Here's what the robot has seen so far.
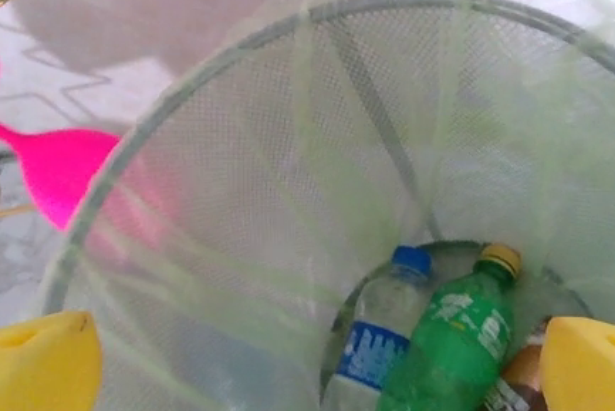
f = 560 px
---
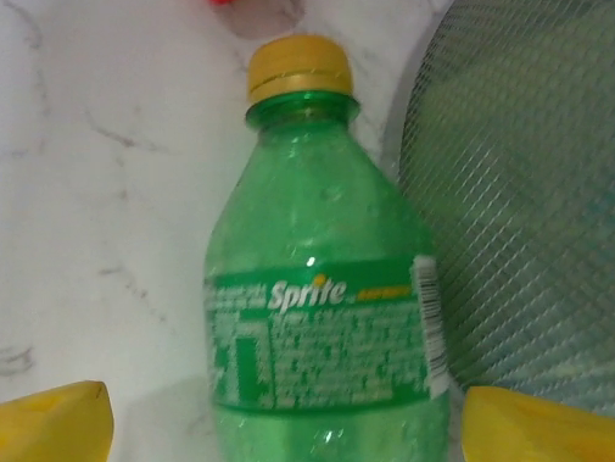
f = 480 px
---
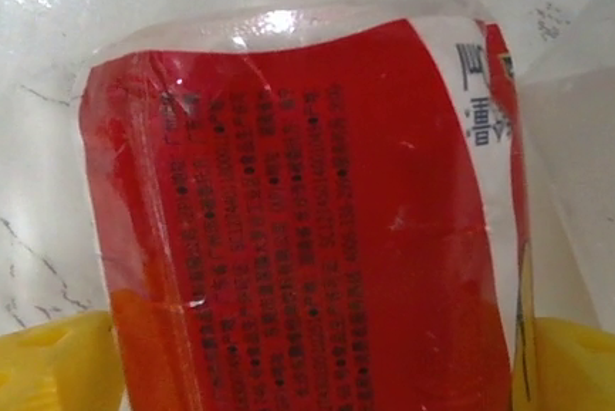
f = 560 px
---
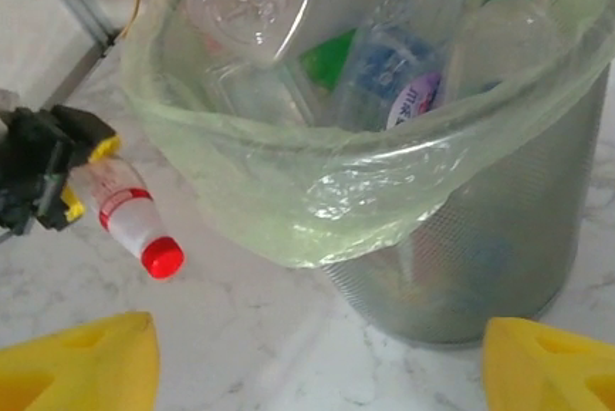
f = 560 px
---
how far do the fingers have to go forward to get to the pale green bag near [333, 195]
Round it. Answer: Around 12 centimetres.
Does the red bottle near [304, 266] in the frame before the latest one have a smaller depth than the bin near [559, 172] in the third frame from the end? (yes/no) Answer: Yes.
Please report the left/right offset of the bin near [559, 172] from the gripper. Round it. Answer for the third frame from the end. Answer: 6 centimetres to the right.
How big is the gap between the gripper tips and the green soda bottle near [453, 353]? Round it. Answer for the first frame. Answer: Around 30 centimetres.
